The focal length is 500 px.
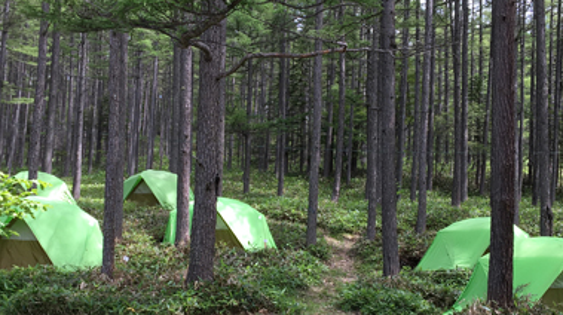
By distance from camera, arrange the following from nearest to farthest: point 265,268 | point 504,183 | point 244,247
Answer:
point 504,183, point 265,268, point 244,247

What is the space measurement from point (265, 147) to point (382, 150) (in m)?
17.6

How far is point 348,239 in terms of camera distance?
16683mm

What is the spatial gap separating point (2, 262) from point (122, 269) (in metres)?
2.60

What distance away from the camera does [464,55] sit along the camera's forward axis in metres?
19.6

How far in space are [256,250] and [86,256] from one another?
3988mm

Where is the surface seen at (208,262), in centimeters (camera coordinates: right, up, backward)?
(-117, -169, -821)

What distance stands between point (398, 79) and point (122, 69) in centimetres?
1783

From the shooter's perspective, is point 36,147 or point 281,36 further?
point 281,36

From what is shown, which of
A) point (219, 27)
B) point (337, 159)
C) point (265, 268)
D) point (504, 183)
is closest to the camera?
point (504, 183)

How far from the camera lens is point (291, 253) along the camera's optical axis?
41.5 feet

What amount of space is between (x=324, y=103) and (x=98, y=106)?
18.3m

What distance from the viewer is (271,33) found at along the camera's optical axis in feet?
68.9

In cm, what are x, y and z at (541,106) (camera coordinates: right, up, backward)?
(683, 135, -1304)

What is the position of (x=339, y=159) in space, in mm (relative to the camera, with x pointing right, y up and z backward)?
(2550, -90, -22023)

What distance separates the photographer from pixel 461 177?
21.0 metres

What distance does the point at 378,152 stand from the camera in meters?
14.3

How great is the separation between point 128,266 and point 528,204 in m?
18.9

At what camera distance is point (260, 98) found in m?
30.9

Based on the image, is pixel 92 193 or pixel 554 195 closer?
pixel 92 193

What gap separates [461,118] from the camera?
68.4 feet

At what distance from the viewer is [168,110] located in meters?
35.5
